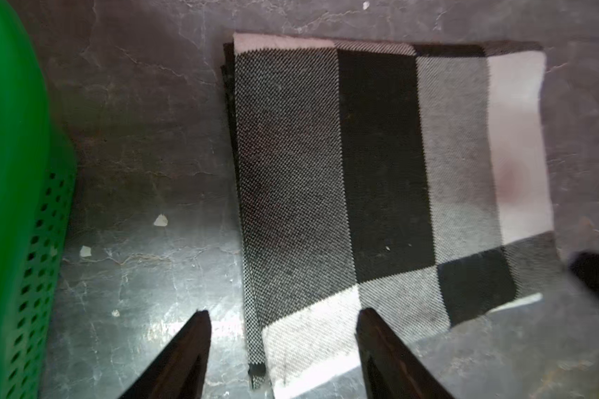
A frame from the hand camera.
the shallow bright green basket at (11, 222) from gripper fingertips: 0.094 meters
